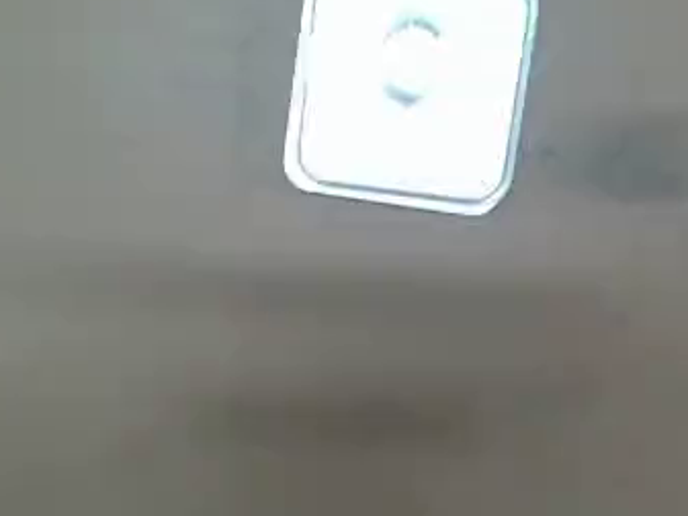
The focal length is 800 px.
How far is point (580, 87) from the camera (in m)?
0.548
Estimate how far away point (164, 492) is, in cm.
58.6
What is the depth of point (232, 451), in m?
0.584
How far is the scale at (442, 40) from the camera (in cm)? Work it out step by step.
Physical span ≈ 14.6 cm
Edges: (302, 21), (529, 53)
Span in the image = √((529 - 302)² + (53 - 21)²) = 229 px
Distance from the camera = focal length · physical span / span in the image = 800 · 14.6 / 229 = 51.0 cm
